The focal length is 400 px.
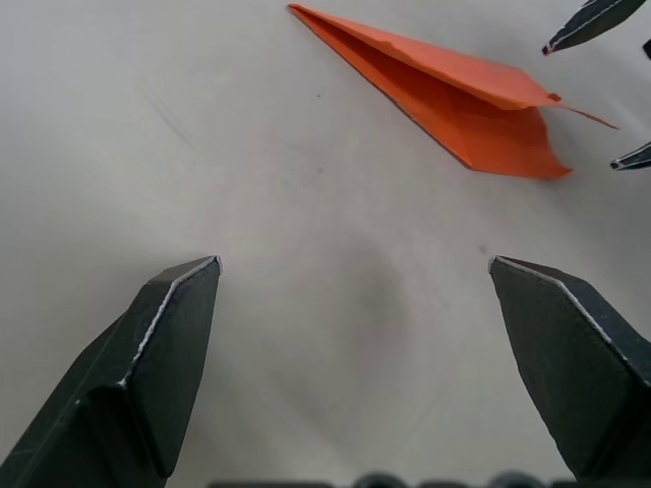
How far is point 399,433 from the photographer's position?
0.11m

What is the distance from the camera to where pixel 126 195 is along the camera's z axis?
0.335 feet

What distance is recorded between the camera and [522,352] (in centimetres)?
8.6

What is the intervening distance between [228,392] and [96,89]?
0.296ft

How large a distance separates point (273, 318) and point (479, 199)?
104mm

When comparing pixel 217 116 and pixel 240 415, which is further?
pixel 217 116

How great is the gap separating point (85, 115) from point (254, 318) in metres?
0.07

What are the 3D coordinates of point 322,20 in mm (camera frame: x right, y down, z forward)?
(-1, -92, 165)

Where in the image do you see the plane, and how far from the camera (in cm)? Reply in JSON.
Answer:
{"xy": [447, 98], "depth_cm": 18.4}

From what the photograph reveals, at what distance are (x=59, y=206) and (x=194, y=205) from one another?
0.03 m

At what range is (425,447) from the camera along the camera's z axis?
0.356ft

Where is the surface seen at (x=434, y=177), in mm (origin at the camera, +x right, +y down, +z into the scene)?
(43, -26, 159)

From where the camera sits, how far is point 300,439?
96mm

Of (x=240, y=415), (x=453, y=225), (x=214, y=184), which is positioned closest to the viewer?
(x=240, y=415)

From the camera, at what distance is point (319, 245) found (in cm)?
12.3

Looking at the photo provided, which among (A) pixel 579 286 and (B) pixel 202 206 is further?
(B) pixel 202 206

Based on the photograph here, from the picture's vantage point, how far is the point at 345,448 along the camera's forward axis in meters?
0.10

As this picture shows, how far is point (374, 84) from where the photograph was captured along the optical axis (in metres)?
0.17
